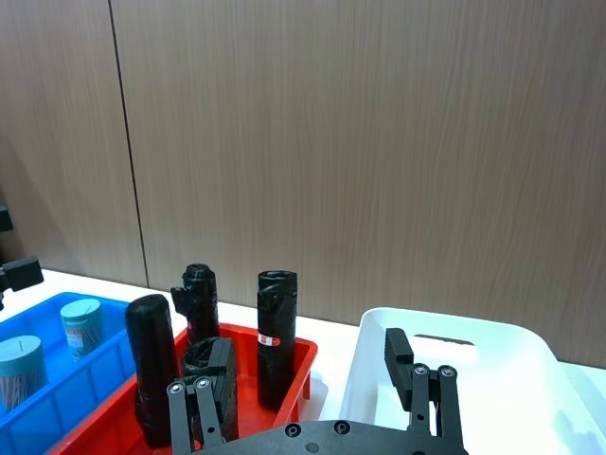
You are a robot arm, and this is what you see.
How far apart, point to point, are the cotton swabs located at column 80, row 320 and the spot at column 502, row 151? 23.5 in
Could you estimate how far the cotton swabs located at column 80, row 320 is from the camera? 19.4 in
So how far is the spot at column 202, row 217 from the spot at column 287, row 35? 12.8 in
